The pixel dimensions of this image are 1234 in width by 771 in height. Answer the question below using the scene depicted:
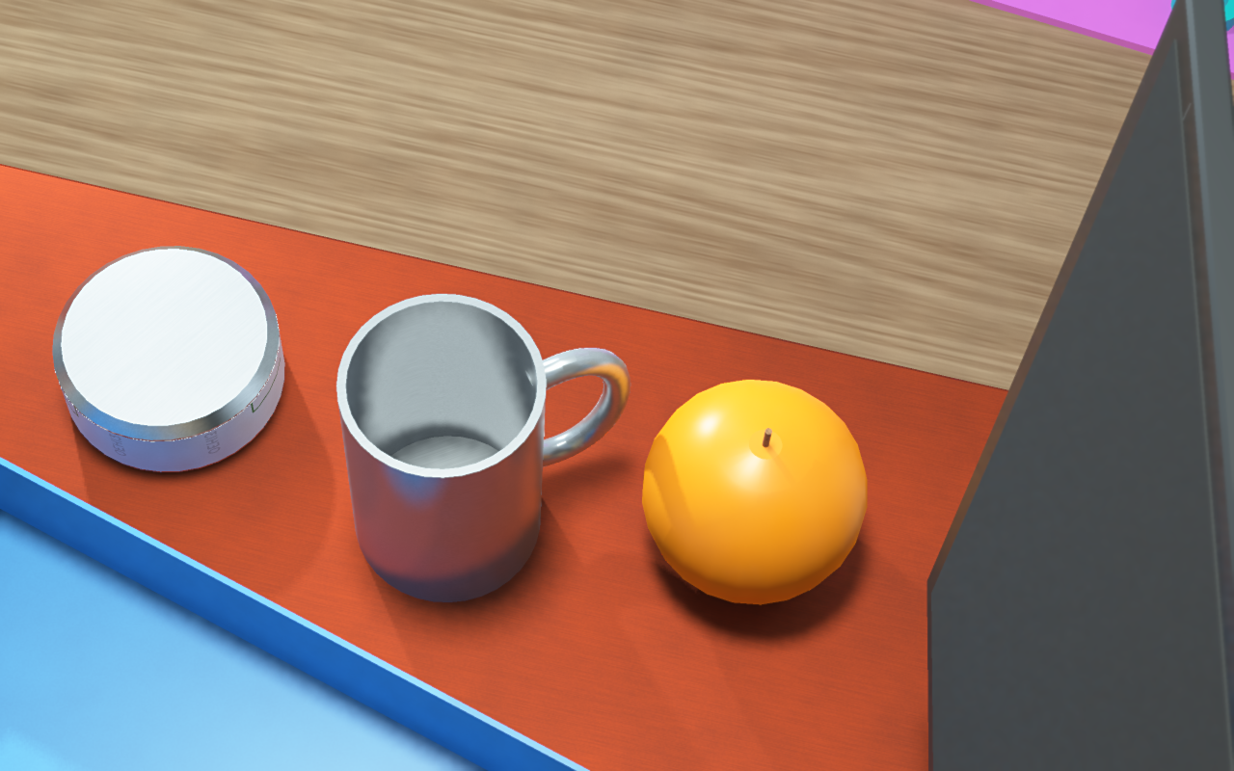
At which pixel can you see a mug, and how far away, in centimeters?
(455, 414), 83.9 centimeters

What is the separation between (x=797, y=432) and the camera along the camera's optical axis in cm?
78.3

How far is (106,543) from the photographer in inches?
31.49

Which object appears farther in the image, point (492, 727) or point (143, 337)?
point (143, 337)

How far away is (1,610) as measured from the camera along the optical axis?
0.81m

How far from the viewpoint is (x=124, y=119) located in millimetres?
1804

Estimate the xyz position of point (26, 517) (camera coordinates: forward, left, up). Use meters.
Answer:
(0.824, 0.220, -0.049)

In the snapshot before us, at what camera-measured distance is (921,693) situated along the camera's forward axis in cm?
81.8

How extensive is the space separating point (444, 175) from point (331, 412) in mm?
949

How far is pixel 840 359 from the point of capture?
0.88 metres

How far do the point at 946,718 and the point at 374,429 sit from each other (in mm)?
254

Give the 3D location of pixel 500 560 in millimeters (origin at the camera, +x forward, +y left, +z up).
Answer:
(809, 43, -64)

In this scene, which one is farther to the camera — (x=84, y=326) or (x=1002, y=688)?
(x=84, y=326)

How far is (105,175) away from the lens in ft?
5.83

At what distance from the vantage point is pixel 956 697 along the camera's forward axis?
65.8cm

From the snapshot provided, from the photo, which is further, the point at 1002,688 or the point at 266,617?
the point at 266,617

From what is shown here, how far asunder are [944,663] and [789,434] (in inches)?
4.98

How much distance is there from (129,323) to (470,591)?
0.542ft
